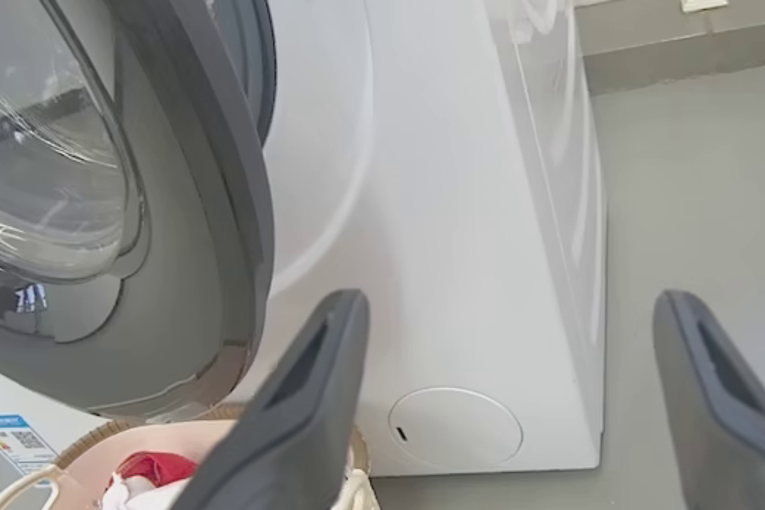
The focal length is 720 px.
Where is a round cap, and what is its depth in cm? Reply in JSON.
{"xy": [454, 425], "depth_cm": 55.3}
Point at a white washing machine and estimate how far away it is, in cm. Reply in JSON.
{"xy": [461, 152], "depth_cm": 41.1}
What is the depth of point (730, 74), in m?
1.098
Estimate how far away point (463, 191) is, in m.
0.426
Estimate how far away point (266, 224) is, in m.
0.308
